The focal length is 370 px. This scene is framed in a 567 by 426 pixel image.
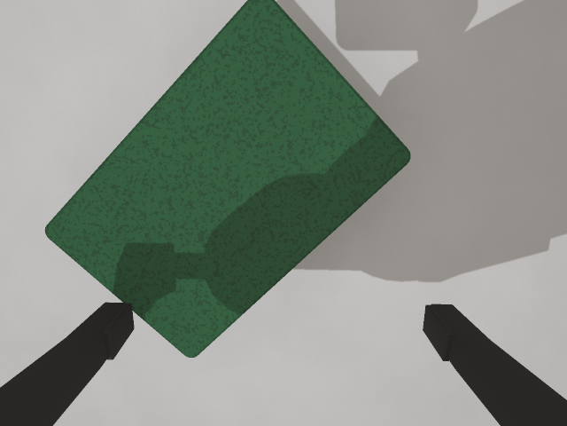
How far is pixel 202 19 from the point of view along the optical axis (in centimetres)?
14.5

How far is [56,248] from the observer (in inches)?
6.59

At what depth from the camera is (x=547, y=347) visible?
175 mm

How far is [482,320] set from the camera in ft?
0.566

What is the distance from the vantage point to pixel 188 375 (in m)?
0.182

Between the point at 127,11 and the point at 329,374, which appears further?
the point at 329,374

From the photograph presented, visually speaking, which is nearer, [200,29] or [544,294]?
[200,29]

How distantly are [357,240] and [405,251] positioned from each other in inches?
0.86

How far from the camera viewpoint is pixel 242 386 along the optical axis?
0.599 ft

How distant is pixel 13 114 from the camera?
0.506 ft

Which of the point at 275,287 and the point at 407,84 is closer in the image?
the point at 407,84

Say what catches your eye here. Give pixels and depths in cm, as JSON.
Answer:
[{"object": "sponge", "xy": [229, 180], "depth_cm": 12.6}]

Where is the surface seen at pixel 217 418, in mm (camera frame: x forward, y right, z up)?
(187, -33, -103)

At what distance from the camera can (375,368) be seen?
179mm

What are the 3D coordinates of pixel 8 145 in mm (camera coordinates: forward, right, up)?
(157, -116, 29)

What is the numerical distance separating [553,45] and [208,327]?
171 mm

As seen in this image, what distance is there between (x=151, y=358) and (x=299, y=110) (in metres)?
0.137

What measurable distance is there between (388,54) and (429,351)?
0.439ft
